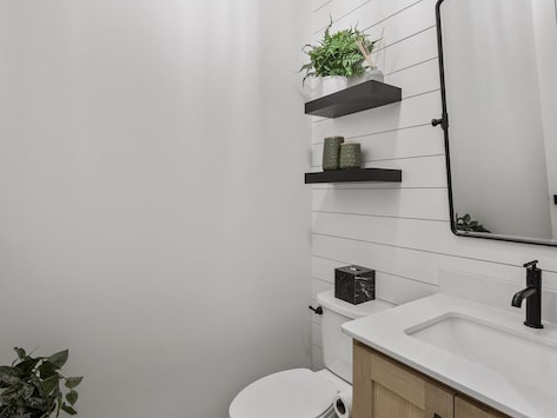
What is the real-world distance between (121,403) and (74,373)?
0.23m

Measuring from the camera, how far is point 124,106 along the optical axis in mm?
1452

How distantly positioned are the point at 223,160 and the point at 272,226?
0.44m

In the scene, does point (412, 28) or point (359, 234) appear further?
point (359, 234)

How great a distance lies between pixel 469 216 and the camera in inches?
47.1

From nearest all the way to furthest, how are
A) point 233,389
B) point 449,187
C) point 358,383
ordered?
point 358,383
point 449,187
point 233,389

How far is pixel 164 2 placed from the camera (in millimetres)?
1514

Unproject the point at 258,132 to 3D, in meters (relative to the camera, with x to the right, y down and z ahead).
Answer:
(-0.10, -0.40, 1.78)

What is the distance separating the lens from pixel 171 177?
1.56 metres

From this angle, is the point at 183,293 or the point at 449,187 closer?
the point at 449,187

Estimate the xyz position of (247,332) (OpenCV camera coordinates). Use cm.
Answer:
(-15, 63, 179)

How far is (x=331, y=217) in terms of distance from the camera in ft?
6.08

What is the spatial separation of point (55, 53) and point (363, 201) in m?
1.40

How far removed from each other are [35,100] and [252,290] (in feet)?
3.99

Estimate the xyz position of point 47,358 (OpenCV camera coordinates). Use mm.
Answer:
(-779, 506, 1227)

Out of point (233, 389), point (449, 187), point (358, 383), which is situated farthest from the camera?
point (233, 389)

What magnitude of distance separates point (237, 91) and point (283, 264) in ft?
3.08

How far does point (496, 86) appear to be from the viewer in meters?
1.11

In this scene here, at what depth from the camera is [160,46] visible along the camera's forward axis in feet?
4.97

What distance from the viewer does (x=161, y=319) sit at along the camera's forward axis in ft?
5.13

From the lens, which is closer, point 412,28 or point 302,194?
point 412,28

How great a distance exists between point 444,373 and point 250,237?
3.80ft

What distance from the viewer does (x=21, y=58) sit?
1.26 meters
